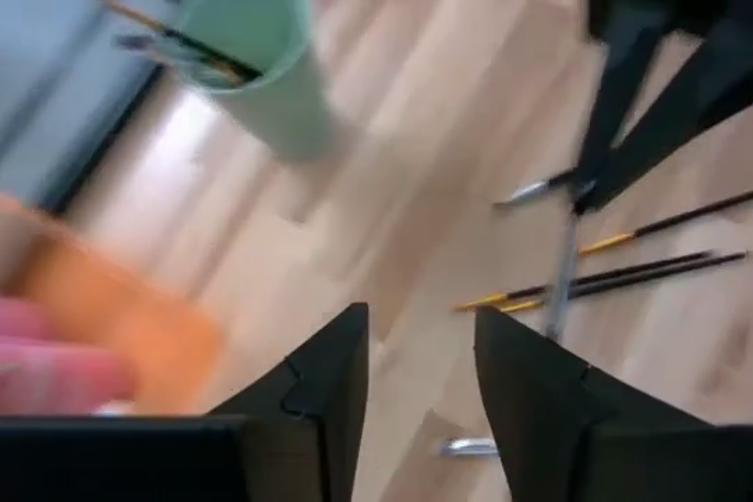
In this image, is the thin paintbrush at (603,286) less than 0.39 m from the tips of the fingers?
Yes.
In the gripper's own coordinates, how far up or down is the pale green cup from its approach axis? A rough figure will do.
0.09 m up.
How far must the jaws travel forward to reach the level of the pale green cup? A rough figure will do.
Roughly 0.22 m.
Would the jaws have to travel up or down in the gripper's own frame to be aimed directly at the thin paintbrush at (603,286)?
Down.
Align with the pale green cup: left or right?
Left.
